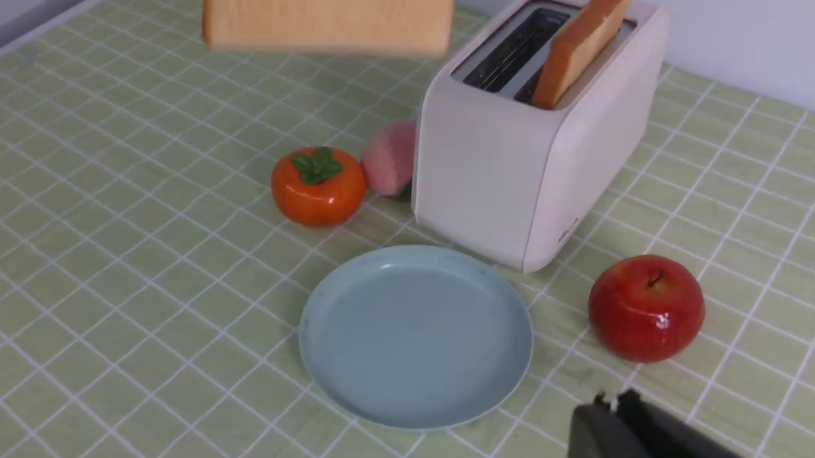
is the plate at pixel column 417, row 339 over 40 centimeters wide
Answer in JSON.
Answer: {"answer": false}
